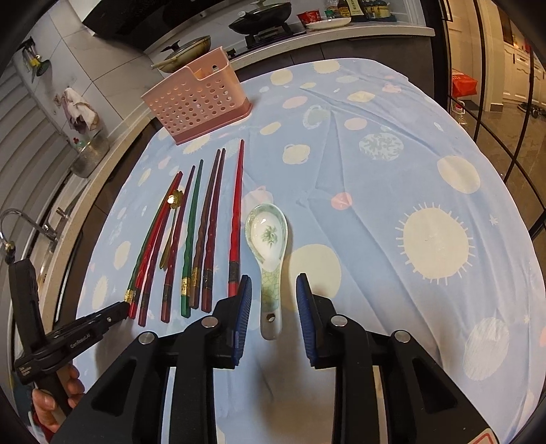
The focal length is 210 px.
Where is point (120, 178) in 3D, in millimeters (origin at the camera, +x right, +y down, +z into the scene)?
(-565, -188, 613)

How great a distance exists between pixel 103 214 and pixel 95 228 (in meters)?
0.056

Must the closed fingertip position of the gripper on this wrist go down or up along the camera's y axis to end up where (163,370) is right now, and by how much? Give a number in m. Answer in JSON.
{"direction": "down", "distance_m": 0.017}

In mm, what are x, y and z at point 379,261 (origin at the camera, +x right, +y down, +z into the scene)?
(75, 23, 138)

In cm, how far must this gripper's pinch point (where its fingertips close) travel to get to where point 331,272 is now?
4.5

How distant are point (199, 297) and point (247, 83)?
46.9 centimetres

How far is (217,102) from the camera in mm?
325

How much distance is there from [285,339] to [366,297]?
63 millimetres

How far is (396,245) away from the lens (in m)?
0.139

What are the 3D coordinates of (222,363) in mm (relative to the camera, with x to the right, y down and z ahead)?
(-19, 48, 64)

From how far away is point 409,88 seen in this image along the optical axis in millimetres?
240

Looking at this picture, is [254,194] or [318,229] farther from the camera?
[254,194]

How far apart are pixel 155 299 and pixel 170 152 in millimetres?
333

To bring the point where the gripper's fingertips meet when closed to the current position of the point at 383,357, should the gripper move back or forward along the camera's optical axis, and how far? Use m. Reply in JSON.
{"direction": "back", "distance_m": 0.066}

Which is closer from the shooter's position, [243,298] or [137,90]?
[243,298]

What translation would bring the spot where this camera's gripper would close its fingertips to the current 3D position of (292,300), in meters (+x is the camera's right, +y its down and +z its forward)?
(0.012, 0.015, 0.018)

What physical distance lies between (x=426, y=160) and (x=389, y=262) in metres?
0.121

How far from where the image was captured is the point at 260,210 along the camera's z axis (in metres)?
0.184

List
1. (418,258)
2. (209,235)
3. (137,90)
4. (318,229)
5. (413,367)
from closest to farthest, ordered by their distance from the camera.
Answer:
1. (413,367)
2. (418,258)
3. (318,229)
4. (209,235)
5. (137,90)

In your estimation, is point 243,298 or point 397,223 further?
point 397,223

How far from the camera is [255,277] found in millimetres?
169

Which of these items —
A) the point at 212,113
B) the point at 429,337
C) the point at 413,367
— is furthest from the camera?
the point at 212,113

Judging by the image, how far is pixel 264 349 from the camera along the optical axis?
0.134m

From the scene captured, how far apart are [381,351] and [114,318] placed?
248mm

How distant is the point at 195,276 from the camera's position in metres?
0.186

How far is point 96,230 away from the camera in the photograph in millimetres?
496

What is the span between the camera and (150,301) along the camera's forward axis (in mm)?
197
